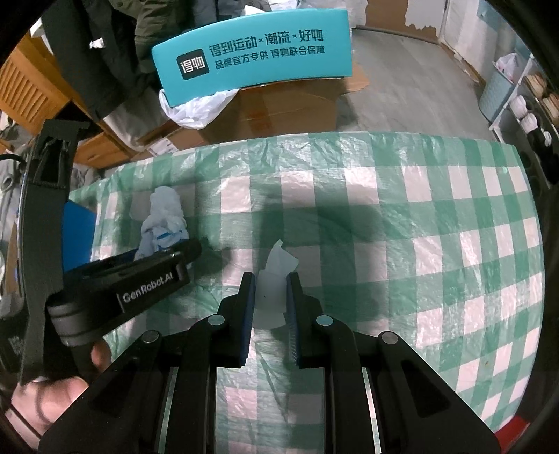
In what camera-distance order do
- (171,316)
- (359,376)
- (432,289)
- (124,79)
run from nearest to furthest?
(359,376)
(432,289)
(171,316)
(124,79)

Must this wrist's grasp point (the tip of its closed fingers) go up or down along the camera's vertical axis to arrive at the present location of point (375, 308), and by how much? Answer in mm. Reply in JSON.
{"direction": "down", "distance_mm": 35}

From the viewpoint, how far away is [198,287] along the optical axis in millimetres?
192

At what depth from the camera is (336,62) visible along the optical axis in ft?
0.909

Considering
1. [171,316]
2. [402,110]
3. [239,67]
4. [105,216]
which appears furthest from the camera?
[402,110]

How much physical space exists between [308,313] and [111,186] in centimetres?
28.3

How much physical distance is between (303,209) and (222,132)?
365mm

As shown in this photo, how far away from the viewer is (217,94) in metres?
0.322

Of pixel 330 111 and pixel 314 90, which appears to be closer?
pixel 314 90

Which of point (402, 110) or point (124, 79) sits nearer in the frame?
point (124, 79)

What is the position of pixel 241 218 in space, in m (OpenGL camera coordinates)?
(-0.027, 0.007, -0.200)

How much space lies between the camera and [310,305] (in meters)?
0.090

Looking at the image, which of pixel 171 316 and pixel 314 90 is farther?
pixel 314 90

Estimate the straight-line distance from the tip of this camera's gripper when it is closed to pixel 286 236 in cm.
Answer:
6.7

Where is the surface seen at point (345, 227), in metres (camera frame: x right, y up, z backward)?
(0.065, -0.002, -0.181)

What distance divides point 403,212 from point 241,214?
0.152m

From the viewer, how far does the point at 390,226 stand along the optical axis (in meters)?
0.172

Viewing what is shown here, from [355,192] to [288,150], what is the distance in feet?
0.241

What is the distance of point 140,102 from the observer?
53.9cm

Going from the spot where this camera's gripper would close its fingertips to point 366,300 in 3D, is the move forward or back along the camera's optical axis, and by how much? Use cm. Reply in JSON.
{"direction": "forward", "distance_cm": 3.6}

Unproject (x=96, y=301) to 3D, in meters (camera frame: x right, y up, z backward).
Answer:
(-0.071, -0.031, -0.063)

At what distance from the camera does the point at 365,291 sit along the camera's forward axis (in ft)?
0.547

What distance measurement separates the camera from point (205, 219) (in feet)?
0.675

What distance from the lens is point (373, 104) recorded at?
2.096ft

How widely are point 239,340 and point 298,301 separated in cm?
3.4

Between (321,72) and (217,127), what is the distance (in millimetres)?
255

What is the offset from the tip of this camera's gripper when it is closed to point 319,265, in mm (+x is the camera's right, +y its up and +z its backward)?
(40, 2, -50)
